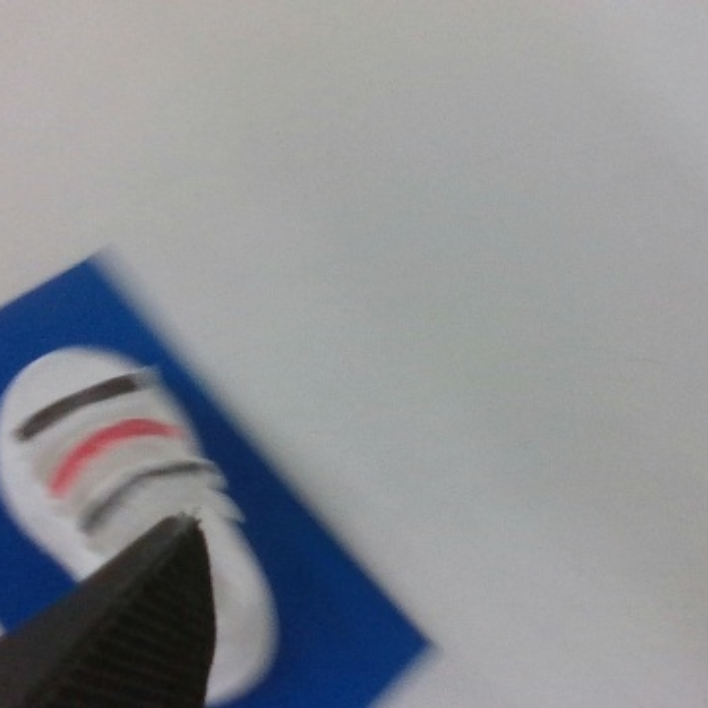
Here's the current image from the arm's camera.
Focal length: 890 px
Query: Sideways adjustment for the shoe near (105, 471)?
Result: 10.6 cm left
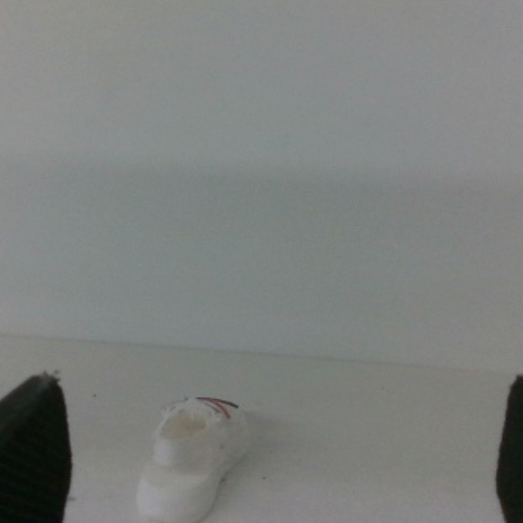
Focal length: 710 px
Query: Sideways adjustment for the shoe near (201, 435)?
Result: 3.6 cm left
